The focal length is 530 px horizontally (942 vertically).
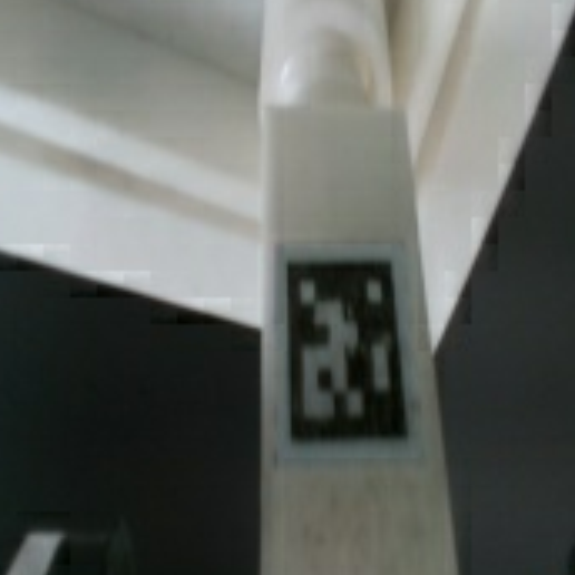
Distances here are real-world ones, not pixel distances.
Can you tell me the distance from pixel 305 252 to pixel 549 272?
13.2cm

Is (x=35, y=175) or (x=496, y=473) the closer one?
(x=35, y=175)

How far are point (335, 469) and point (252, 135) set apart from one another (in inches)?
3.08

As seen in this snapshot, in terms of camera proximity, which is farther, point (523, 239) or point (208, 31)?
point (523, 239)

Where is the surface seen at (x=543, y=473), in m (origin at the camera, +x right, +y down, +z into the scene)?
(0.122, 0.050, 0.247)

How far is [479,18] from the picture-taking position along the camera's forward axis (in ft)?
0.398

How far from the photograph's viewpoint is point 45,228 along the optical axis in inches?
5.94

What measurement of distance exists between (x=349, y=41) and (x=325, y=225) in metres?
0.034

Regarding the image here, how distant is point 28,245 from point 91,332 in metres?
0.058

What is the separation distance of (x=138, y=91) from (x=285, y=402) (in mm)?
79

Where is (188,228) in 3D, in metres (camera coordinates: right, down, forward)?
(-0.028, -0.009, 0.150)

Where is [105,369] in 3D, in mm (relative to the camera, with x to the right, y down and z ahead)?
(-73, 19, 218)

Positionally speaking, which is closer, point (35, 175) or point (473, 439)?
point (35, 175)

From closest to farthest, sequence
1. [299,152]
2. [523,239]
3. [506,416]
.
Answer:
[299,152] < [523,239] < [506,416]

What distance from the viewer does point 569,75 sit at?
15.8 centimetres

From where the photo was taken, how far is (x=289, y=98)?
4.82 inches

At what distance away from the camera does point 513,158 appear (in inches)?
5.38

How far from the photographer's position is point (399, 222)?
103 millimetres

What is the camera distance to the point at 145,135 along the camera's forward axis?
14.0cm

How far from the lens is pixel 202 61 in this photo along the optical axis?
158 millimetres

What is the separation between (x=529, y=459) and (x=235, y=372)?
139mm

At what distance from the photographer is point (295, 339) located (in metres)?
0.095

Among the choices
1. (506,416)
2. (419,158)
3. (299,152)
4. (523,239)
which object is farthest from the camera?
(506,416)
